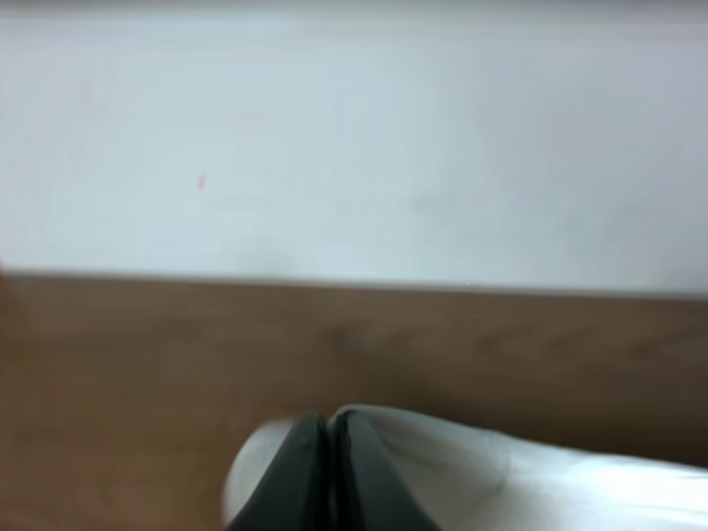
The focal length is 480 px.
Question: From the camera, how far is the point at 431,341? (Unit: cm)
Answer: 62.3cm

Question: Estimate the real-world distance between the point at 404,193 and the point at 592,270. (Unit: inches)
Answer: 11.3in

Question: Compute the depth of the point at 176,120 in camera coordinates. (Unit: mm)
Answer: 545mm

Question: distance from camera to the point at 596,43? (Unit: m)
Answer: 0.479m

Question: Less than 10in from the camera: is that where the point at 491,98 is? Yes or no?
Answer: no

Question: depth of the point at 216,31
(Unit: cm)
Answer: 48.2cm

